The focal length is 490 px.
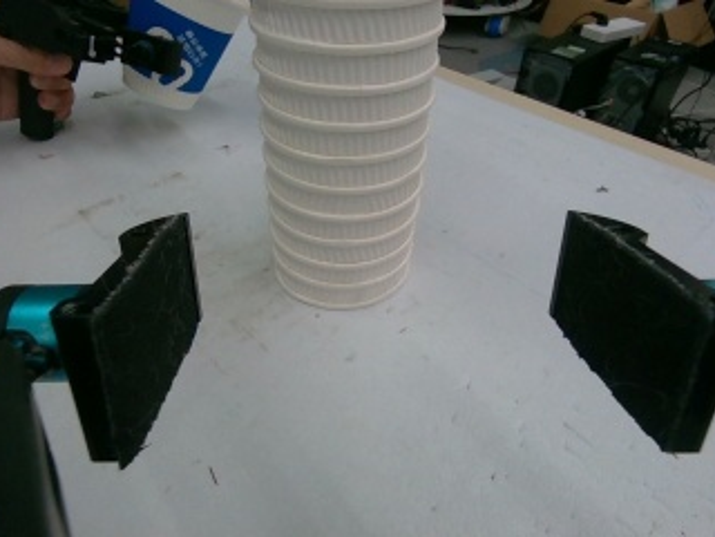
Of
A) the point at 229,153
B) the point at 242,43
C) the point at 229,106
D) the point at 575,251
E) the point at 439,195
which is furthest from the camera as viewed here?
the point at 242,43

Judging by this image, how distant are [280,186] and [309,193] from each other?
1.8 centimetres

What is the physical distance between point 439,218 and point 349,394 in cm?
14.8

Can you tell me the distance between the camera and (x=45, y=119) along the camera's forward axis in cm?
36.5

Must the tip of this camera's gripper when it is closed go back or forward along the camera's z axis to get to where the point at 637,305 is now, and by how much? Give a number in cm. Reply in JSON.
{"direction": "back", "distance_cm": 2.6}

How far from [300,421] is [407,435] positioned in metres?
0.05

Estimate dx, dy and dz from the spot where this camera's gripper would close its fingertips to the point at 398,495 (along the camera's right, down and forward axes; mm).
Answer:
(12, 80, 73)

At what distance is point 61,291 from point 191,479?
5.21 inches

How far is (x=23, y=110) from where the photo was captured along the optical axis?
0.36m

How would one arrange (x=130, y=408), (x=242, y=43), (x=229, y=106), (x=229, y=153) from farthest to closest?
1. (x=242, y=43)
2. (x=229, y=106)
3. (x=229, y=153)
4. (x=130, y=408)

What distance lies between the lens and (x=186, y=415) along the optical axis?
0.678 ft

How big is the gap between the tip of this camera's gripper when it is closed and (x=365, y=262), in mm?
126

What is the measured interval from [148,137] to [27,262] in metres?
0.16

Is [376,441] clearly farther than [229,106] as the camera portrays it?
No

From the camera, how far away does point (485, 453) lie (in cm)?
20.0

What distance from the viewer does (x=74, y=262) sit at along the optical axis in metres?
0.27

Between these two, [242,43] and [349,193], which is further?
[242,43]

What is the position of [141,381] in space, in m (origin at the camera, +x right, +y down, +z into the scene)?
(-0.038, 0.020, 0.083)

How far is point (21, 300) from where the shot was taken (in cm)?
7.9

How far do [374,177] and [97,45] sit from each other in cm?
23.0

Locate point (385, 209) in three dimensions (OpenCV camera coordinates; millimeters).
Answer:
(13, -27, 223)

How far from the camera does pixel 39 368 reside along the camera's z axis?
0.240ft

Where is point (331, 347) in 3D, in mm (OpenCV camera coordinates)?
(-13, 39, 238)

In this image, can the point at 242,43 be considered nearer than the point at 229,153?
No

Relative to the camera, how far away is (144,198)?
32.6 centimetres

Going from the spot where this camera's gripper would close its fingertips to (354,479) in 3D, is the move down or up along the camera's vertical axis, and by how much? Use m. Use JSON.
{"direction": "down", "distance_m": 0.076}

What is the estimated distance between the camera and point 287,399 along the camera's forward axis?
215mm
